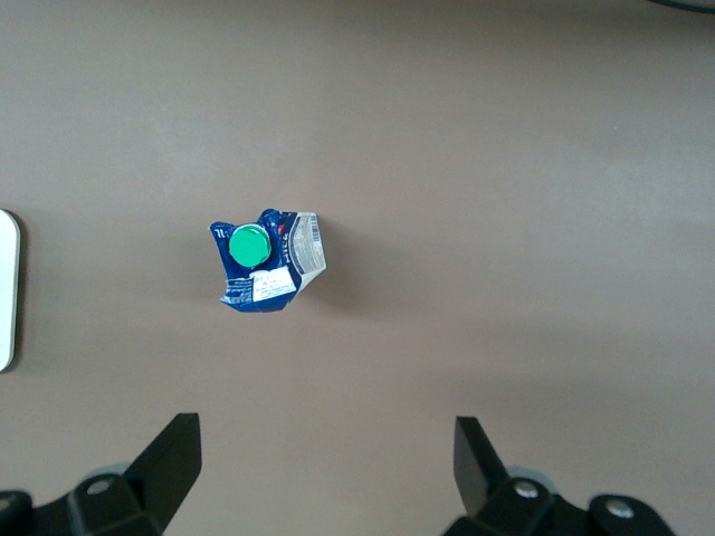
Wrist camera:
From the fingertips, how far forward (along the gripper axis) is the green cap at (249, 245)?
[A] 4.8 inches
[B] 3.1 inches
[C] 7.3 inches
C
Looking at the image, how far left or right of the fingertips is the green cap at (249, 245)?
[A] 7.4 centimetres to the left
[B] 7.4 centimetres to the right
A
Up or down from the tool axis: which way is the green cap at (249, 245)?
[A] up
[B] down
A
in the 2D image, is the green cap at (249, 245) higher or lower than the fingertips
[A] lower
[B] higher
B
